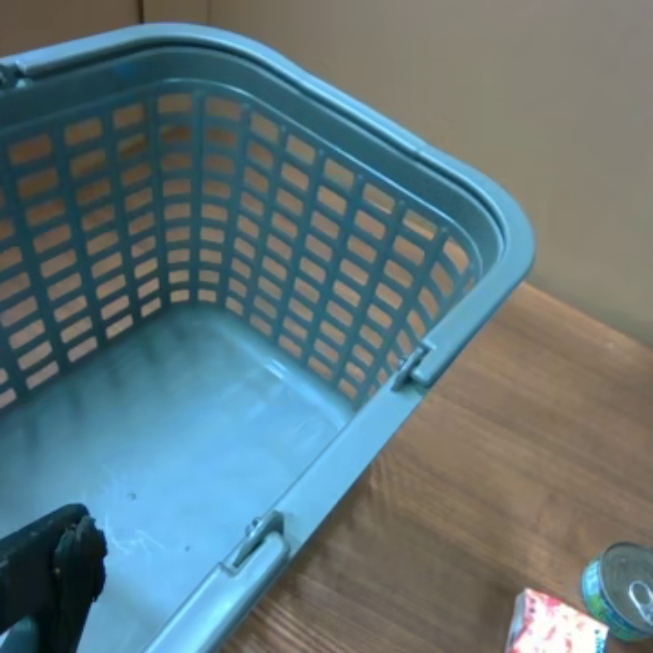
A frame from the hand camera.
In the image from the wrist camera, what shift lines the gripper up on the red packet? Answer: right by 12.1 cm and down by 33.1 cm
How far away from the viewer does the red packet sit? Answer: 44.7 cm
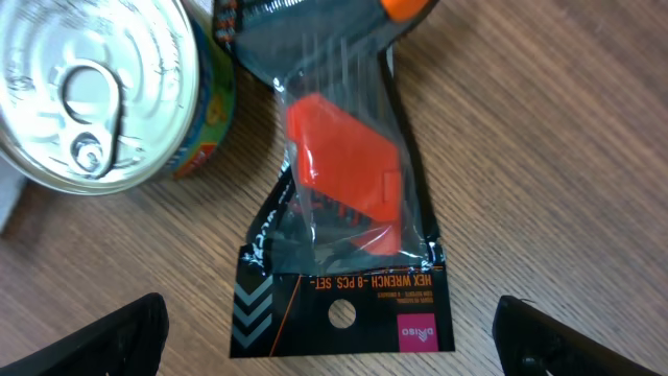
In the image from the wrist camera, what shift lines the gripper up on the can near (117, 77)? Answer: left by 6.3 cm and up by 5.9 cm
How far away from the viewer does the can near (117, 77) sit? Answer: 9.9 cm
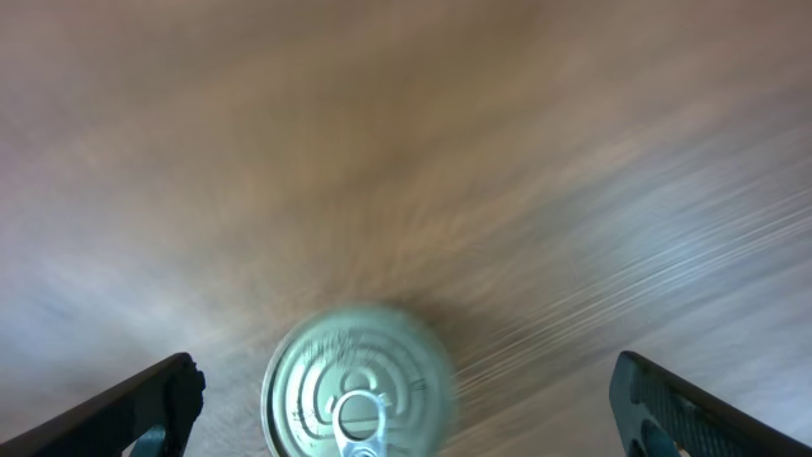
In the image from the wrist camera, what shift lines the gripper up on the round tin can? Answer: left by 2.0 cm and down by 6.5 cm
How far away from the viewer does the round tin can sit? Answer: 17.6 cm
